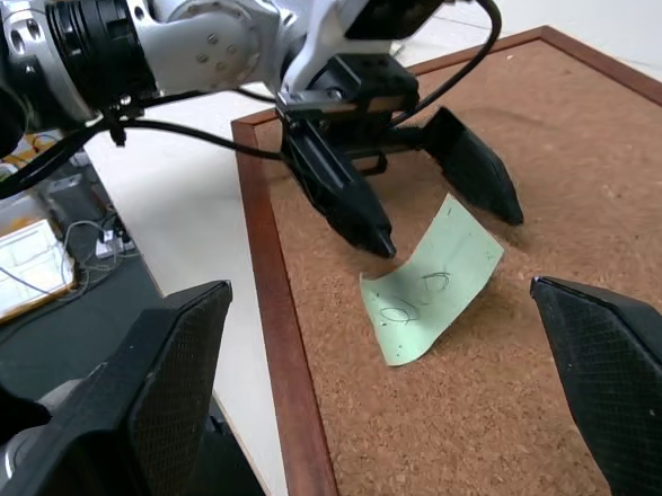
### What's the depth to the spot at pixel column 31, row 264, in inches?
52.4 in

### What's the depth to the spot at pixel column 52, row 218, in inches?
59.8 in

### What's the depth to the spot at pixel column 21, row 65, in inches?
8.5 in

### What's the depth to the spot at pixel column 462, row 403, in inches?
6.7 in

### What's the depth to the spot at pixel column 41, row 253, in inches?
53.5 in

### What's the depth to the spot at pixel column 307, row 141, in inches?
8.6 in

